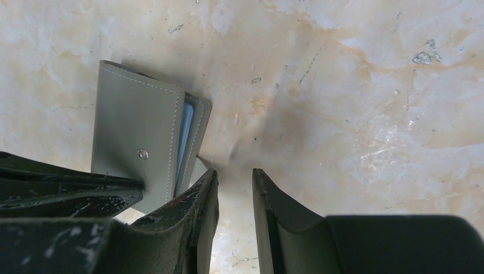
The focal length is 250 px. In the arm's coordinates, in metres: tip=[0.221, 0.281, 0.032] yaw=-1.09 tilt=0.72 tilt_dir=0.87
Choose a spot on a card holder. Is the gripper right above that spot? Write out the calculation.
Card holder: pixel (140, 103)
Going straight down, the gripper lands at: (244, 163)
Gap right in the picture ≈ -0.063 m
Gap up in the picture ≈ 0.040 m
Picture right, in the arm's axes = (cos(yaw), sin(yaw)) = (cos(-1.09), sin(-1.09)) = (0.462, -0.887)
Picture up, in the arm's axes = (-sin(yaw), cos(yaw)) = (0.887, 0.462)
Move = gap right × picture right + gap up × picture up = -0.063 × (0.462, -0.887) + 0.040 × (0.887, 0.462) = (0.006, 0.074) m
Goal = tip + move = (0.221, 0.281) + (0.006, 0.074) = (0.227, 0.355) m
Distance to move = √(0.006² + 0.074²) = 0.074 m
Lined up (within 0.02 m)? 0.074 ≥ 0.02, so no
